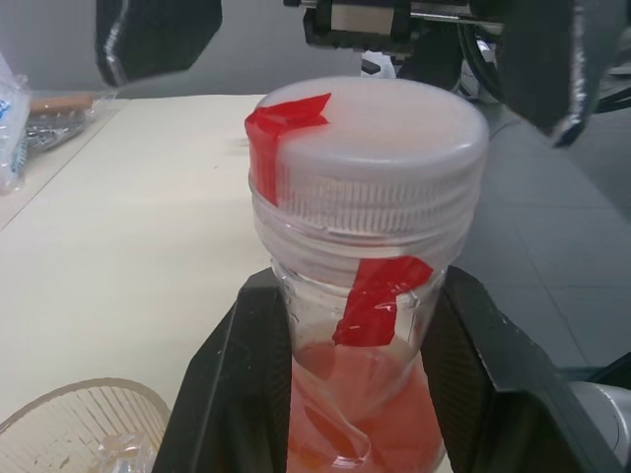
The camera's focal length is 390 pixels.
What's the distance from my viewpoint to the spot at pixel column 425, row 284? It's about 6.3 centimeters away.
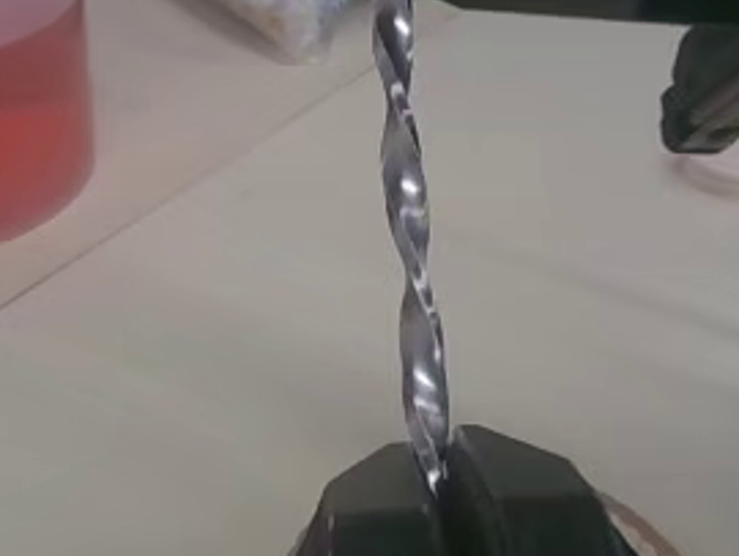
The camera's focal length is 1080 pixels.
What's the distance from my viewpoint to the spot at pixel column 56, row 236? It's about 41.6 centimeters away.
